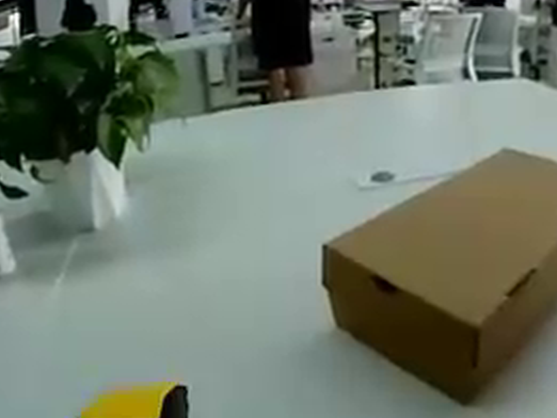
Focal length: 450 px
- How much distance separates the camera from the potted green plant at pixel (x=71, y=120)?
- Roughly 576 millimeters.
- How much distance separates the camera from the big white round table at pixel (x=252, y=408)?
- Roughly 348 millimeters.
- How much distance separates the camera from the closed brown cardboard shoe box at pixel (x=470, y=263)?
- Roughly 316 millimeters.
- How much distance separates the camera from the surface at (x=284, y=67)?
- Roughly 2981 millimeters.
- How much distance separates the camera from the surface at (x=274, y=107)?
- Roughly 1185 millimeters.
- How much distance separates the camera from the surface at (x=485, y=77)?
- Roughly 3046 millimeters.
